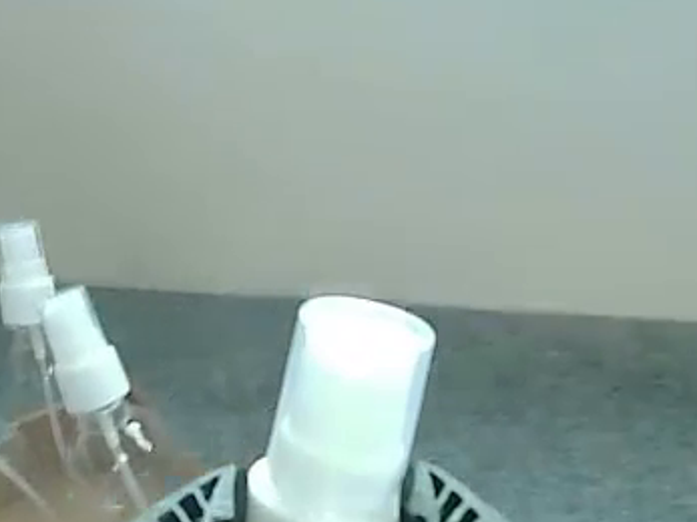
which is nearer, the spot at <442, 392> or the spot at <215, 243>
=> the spot at <442, 392>
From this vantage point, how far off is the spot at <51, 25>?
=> ~0.545m
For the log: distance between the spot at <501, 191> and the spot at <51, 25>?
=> ~0.281m
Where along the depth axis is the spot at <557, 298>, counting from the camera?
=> ~0.517m
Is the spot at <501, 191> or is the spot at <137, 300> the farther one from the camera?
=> the spot at <137, 300>
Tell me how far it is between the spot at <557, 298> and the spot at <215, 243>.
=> ~0.220m
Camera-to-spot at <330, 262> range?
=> ~0.562m
